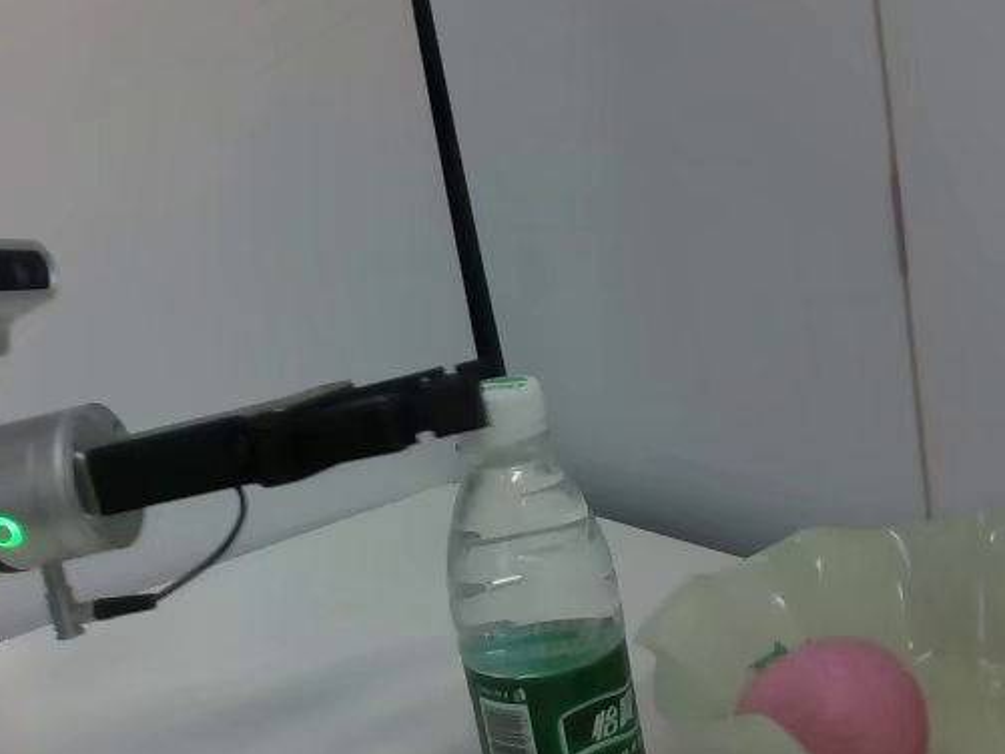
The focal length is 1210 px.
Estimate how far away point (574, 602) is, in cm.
40.8
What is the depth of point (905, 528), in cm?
53.8
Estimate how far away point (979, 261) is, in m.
0.514
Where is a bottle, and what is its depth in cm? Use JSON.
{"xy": [548, 644], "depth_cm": 40.7}
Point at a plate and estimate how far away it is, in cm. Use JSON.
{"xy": [849, 598], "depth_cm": 53.0}
